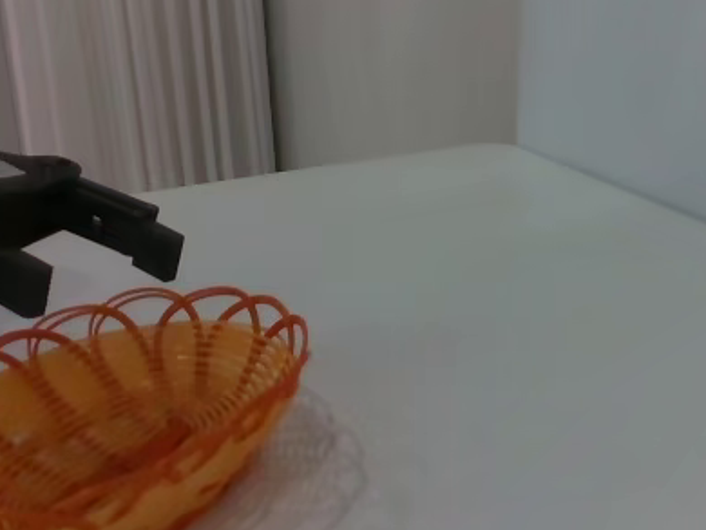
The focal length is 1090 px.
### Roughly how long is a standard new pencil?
A standard new pencil is about 19 centimetres long.

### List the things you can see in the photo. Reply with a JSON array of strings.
["orange woven basket", "black gripper", "white table", "pale curtain", "wall"]

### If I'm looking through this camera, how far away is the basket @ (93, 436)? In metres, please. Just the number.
0.428

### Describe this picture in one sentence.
A black robot gripper is near an orange woven basket with a looped rim on a plain white table, with a pale curtain in the background.

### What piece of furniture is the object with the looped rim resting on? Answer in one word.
Table

